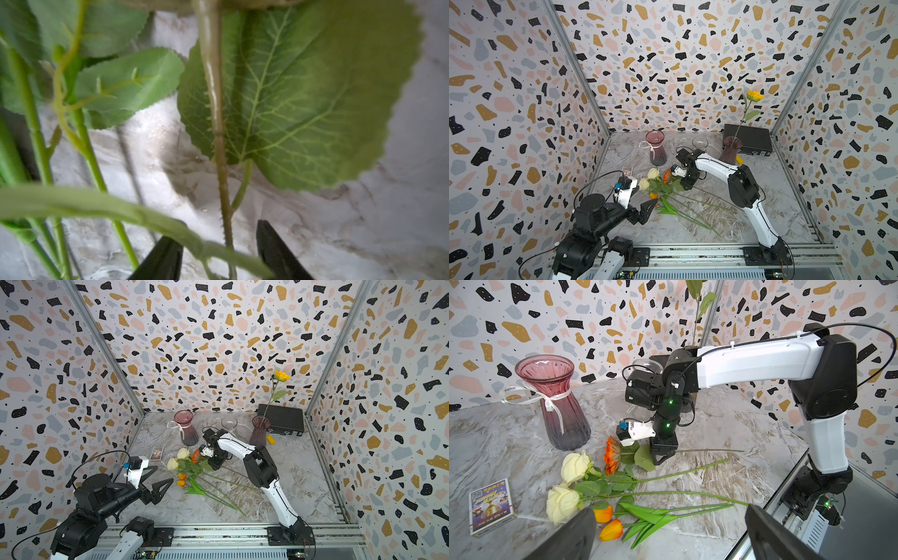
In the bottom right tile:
| the orange daisy seen at column 611, row 457 width | 3.7 centimetres |
